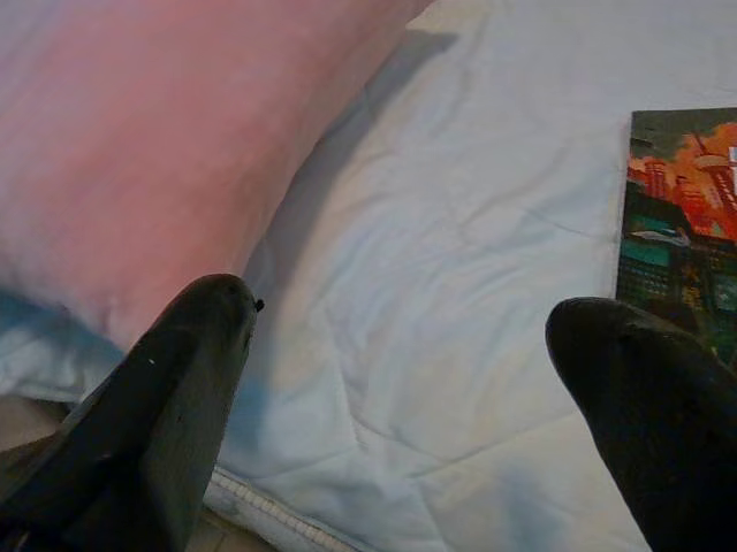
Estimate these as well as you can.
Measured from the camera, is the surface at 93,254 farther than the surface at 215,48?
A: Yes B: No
B
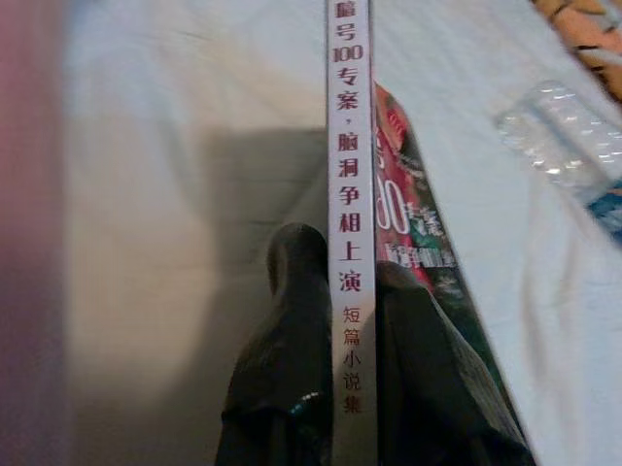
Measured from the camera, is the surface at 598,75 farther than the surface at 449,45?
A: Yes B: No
A
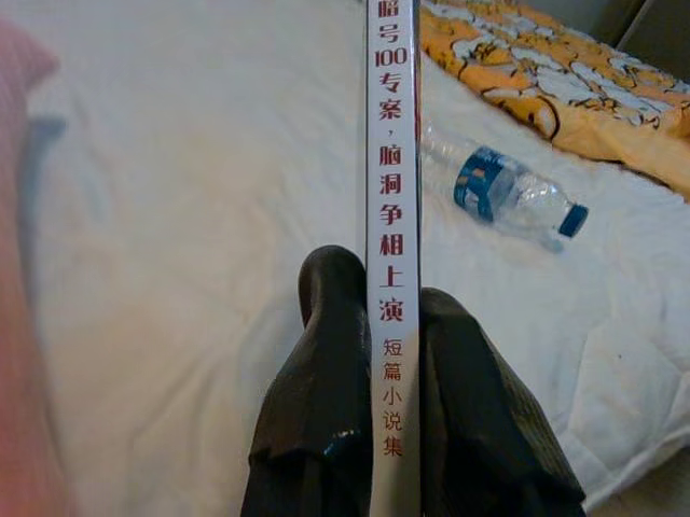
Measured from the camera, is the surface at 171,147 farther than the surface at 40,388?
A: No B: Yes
B
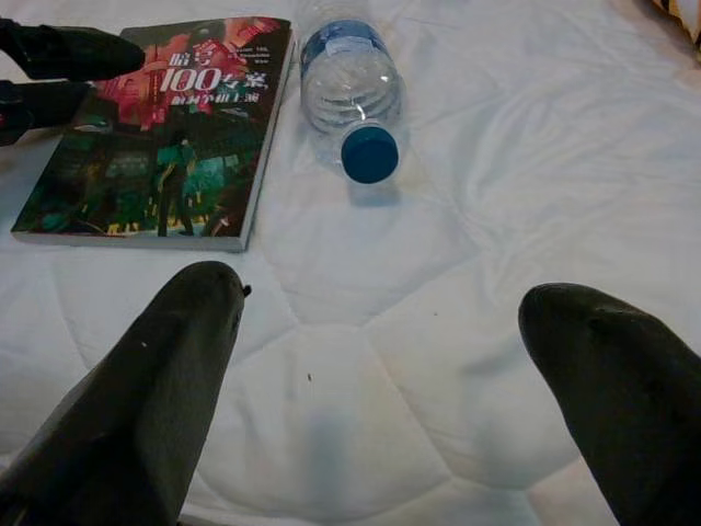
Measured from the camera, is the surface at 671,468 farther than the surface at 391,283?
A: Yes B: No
B
